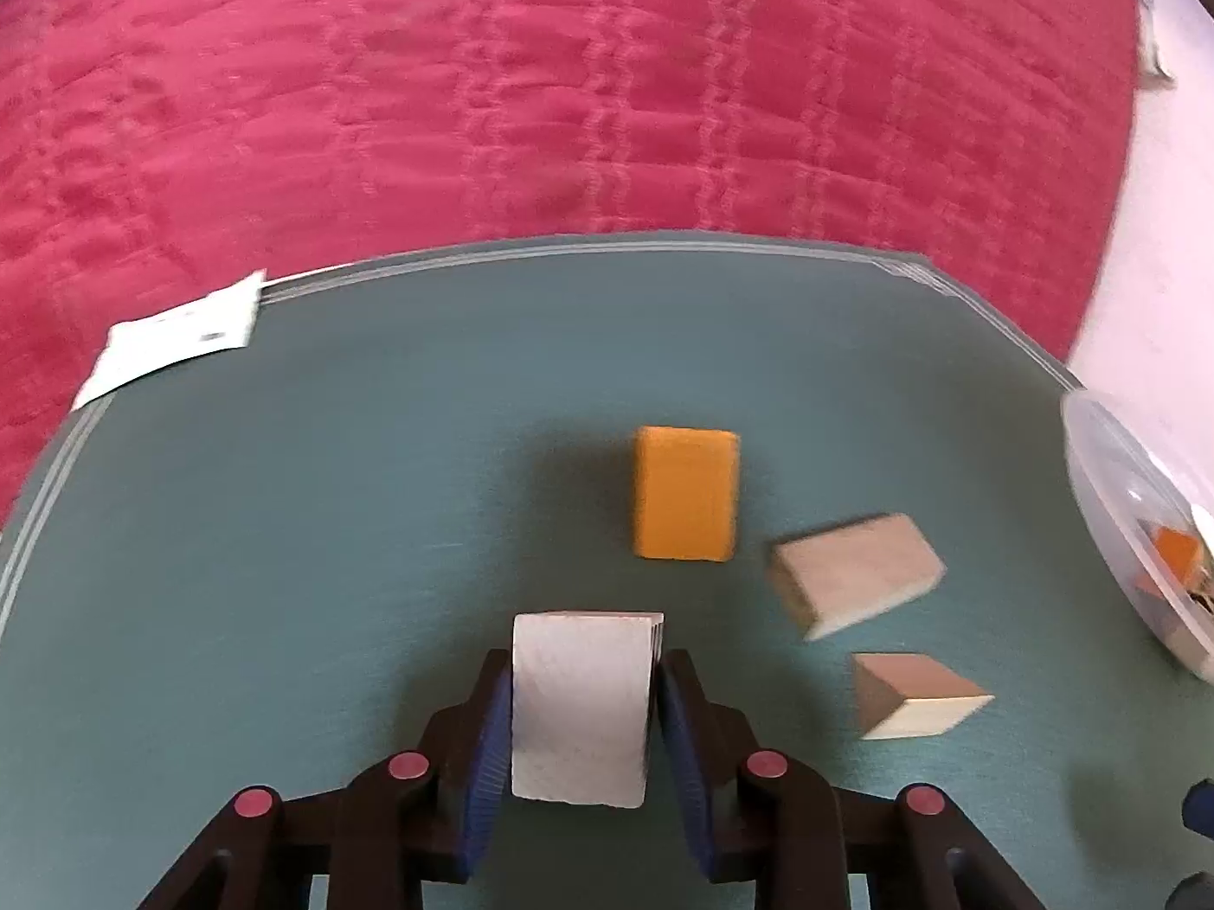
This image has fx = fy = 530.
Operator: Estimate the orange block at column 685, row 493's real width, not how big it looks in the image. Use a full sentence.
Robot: The orange block at column 685, row 493 is roughly 3.4 cm across.
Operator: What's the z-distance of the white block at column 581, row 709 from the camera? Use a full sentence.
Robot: The camera depth at the white block at column 581, row 709 is 10.9 cm.
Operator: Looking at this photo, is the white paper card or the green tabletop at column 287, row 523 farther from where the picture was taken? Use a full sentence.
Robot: Checking the white paper card against the green tabletop, the farther from the camera turns out to be the white paper card.
